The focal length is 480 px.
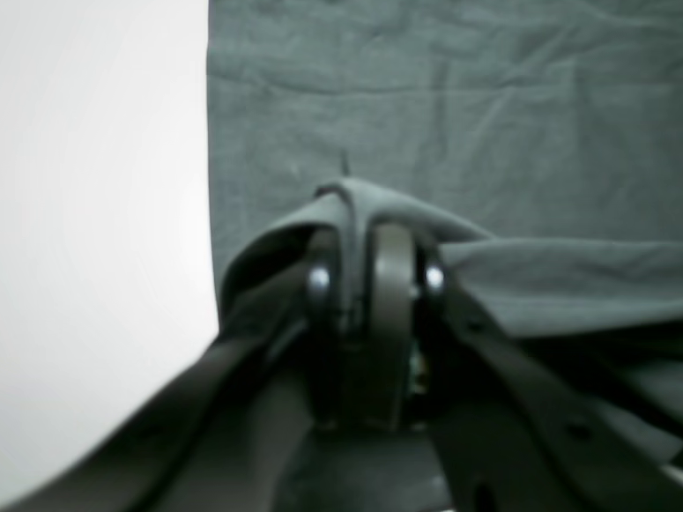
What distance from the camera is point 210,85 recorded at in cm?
26.0

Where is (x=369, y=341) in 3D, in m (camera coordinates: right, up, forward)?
(0.006, -0.017, 0.097)

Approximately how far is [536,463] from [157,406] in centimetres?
5.2

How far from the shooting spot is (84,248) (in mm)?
227

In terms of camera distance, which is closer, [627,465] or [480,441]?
[627,465]

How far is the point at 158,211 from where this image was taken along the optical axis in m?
0.23

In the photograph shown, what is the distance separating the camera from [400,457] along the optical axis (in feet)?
0.63

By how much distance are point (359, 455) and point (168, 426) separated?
0.15 meters

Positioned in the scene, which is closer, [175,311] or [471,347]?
[471,347]

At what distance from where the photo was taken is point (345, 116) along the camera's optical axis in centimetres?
25.6

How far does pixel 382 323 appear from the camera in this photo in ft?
0.31

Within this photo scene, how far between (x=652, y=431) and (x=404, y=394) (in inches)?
5.98

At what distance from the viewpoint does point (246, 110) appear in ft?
0.84

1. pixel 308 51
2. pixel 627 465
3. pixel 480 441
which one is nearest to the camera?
pixel 627 465

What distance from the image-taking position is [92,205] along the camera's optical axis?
23.5 centimetres

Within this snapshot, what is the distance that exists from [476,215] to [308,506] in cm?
15.3

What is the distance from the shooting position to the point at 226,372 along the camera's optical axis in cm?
7.5

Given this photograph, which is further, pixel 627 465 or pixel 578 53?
pixel 578 53

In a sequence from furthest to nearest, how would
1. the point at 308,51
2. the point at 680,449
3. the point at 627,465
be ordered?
the point at 308,51
the point at 680,449
the point at 627,465

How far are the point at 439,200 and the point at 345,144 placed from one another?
56mm

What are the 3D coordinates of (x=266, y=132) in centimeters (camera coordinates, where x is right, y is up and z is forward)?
(-3.8, 6.3, 25.1)

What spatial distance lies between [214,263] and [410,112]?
129mm

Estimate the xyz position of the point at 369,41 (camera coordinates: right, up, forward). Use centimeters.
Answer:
(1.6, 12.0, 27.5)
